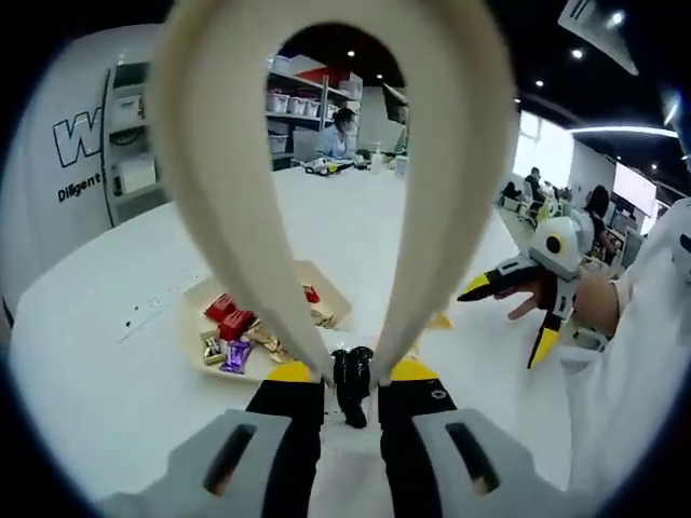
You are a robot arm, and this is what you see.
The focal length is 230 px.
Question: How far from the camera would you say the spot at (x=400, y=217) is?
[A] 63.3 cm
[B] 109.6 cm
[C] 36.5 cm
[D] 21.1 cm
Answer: A

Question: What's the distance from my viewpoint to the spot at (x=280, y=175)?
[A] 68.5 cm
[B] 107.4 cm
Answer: B

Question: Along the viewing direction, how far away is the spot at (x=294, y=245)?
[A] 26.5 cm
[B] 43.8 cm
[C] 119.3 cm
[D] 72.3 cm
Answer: B

